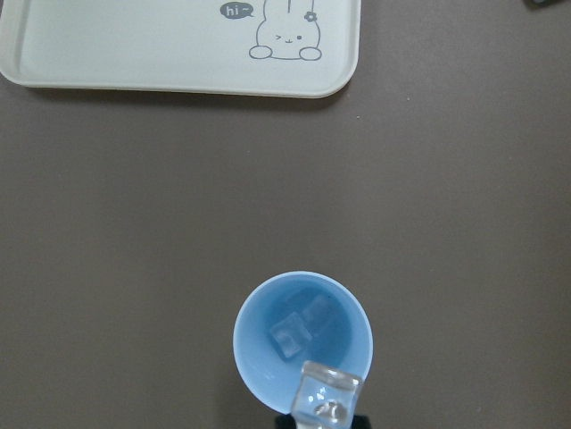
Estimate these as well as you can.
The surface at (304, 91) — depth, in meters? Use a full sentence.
The surface at (304, 91) has a depth from the camera of 0.330m.
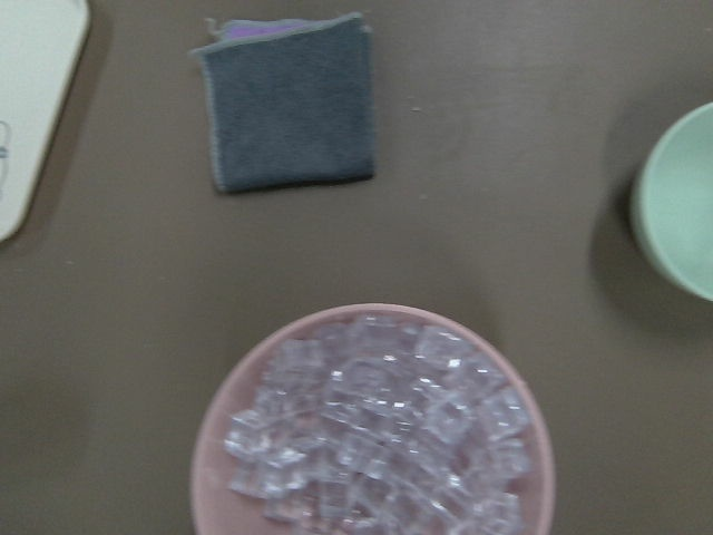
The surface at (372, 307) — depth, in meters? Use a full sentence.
The surface at (372, 307) has a depth from the camera of 0.304m.
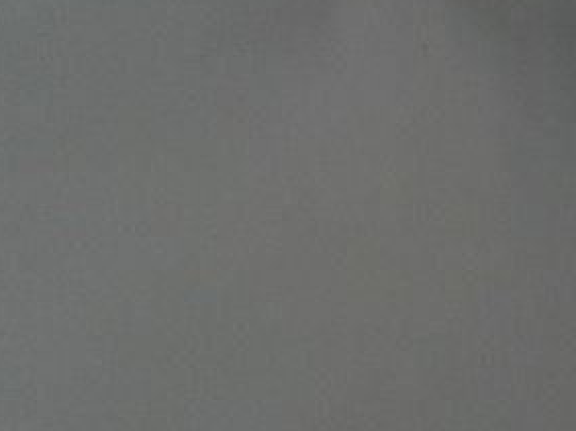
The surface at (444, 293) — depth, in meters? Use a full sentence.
The surface at (444, 293) has a depth from the camera of 0.381m.
